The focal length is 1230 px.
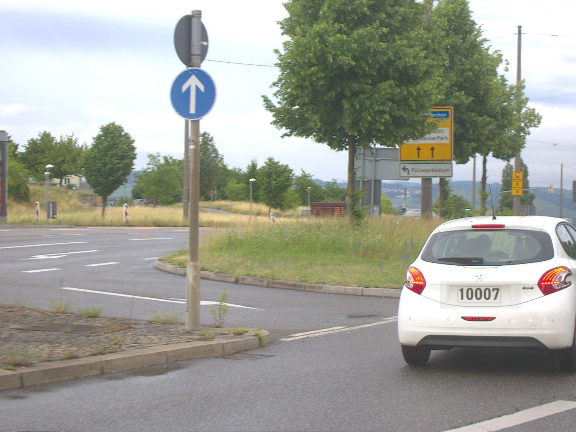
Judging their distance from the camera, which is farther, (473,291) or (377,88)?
(377,88)

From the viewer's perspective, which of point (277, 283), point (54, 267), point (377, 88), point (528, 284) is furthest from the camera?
point (377, 88)

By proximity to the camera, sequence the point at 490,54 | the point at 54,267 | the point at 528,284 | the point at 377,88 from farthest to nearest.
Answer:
1. the point at 490,54
2. the point at 377,88
3. the point at 54,267
4. the point at 528,284

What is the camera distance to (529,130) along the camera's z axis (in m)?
60.0

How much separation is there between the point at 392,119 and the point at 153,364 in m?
22.8

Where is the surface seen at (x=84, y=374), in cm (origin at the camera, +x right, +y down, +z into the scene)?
(-182, 141, 1098)

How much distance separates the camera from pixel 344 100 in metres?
35.0

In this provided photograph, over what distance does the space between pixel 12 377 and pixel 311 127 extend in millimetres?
26578

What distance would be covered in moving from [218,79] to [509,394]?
5.27 meters

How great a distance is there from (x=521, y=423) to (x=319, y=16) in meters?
27.3

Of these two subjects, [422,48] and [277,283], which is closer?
[277,283]

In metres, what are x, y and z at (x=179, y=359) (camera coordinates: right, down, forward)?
(-1.08, 1.41, 12.19)

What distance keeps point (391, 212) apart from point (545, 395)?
91.6 ft

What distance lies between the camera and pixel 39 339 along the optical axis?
12662 millimetres

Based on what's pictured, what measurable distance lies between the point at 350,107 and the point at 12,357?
993 inches

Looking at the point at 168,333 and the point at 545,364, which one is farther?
the point at 168,333

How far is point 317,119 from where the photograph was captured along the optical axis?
1436 inches

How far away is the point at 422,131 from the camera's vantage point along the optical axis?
1364 inches

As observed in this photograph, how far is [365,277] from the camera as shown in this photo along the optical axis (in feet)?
78.9

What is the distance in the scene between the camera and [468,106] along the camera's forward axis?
158 ft

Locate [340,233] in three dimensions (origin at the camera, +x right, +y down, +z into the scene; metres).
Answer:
(1.43, 0.49, 33.59)

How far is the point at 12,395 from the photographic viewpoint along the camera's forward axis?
10226mm

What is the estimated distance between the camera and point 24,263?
2780 centimetres
